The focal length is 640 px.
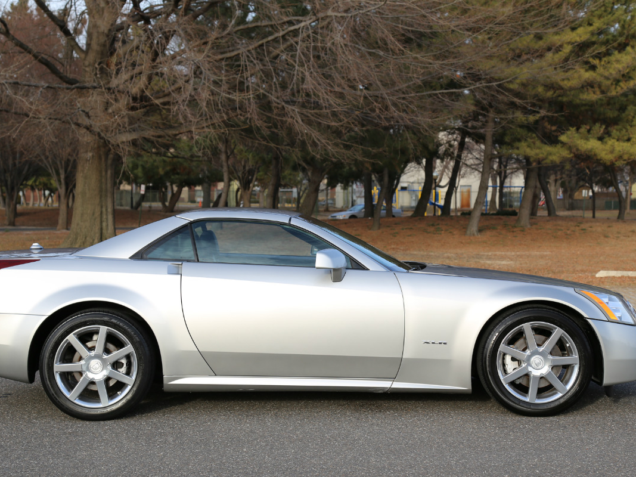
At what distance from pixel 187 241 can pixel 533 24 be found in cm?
1695

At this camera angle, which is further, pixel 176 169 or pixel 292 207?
pixel 292 207

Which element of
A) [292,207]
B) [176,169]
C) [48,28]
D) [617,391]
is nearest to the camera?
[617,391]

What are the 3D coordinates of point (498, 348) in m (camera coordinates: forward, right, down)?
(4.27, 1.19, 0.73)

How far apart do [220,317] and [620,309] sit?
2.73 metres

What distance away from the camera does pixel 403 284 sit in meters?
4.34

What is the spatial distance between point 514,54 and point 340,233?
17.9 m

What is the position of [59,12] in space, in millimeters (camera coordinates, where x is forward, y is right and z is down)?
(17373, -7018, -6121)

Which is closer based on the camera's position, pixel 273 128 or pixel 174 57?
pixel 174 57

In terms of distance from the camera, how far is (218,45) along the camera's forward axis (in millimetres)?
14684

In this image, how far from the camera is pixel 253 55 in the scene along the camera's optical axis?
13628 mm

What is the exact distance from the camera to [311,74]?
42.8 ft

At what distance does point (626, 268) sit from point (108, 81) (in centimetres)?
1259

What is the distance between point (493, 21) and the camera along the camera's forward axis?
1417cm

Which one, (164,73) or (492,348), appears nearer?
(492,348)

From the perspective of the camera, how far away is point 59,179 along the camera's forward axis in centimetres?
3614

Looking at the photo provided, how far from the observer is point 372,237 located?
1006 inches

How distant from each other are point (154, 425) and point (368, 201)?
3429 centimetres

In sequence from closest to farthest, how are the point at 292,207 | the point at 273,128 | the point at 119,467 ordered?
the point at 119,467 < the point at 273,128 < the point at 292,207

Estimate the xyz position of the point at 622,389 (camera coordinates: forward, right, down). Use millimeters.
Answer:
(5098, 2390, 1181)

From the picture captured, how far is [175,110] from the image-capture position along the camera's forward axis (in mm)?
13118

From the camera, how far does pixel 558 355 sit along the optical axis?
4367 mm

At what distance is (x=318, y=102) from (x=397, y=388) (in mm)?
10898
